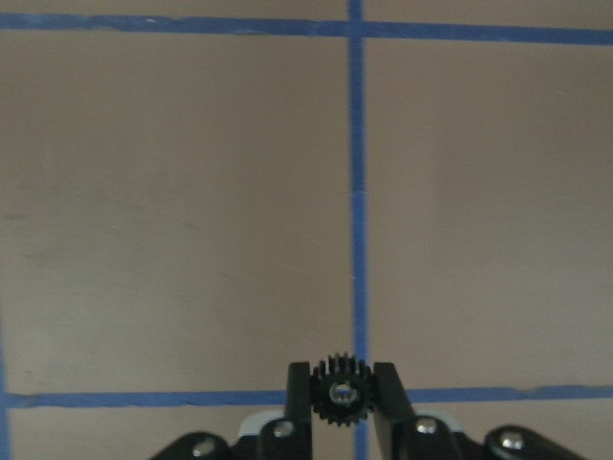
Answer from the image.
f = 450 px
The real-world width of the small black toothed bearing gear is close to 0.019 m.
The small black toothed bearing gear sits 0.140 m from the camera.
